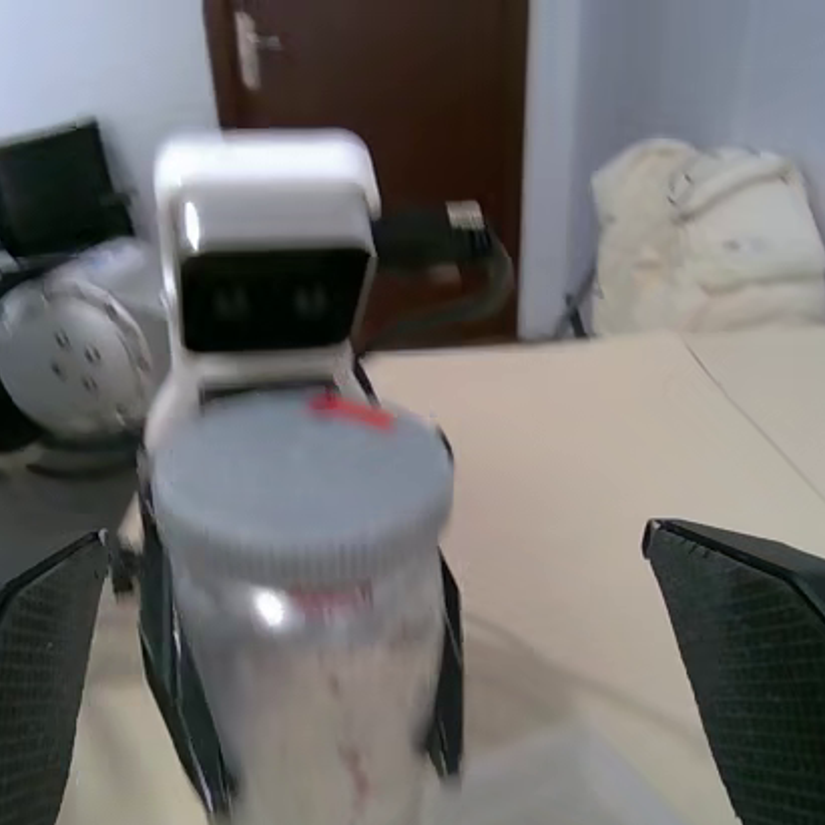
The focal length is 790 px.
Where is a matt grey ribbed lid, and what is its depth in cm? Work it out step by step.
Location: (278, 490)
Edges: (153, 488), (452, 488)
Apparent size = 452 - 153 = 299 px
Actual size ≈ 4.5 cm
Depth = focal length * actual size / apparent size = 790 * 4.5 / 299 = 11.9 cm
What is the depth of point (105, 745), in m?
0.32
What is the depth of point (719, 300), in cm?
106.3
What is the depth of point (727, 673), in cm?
8.3
